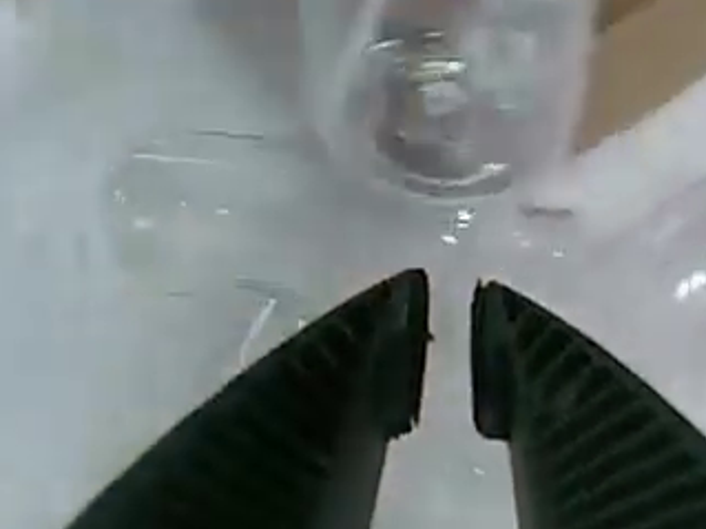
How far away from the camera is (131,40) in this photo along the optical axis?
32.7 centimetres

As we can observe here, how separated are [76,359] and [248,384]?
0.170 meters

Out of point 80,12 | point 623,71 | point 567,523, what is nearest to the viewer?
point 567,523

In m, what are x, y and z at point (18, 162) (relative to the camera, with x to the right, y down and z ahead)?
(-0.098, -0.031, 0.314)

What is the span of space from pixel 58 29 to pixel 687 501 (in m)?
0.290

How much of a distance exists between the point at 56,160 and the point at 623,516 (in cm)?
25.1

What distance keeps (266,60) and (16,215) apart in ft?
0.278

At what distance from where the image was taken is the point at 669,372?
24.0 centimetres

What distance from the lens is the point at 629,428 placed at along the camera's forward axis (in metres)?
0.108

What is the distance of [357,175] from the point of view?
28.6 centimetres

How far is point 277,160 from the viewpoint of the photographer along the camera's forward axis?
0.968 feet

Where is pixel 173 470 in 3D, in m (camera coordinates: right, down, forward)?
(-0.017, 0.020, 0.103)

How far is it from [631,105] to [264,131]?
0.108m

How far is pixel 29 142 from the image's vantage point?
0.316 meters

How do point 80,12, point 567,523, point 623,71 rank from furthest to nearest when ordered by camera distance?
point 80,12 → point 623,71 → point 567,523

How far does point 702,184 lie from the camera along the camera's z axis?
262 mm

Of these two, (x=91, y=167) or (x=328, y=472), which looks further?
(x=91, y=167)

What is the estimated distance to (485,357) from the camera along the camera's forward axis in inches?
5.22

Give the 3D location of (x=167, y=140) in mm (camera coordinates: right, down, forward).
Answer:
(-55, -37, 306)

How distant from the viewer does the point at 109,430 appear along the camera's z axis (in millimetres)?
267

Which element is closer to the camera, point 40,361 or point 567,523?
point 567,523

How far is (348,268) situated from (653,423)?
0.170 m

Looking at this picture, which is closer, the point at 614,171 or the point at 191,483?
the point at 191,483
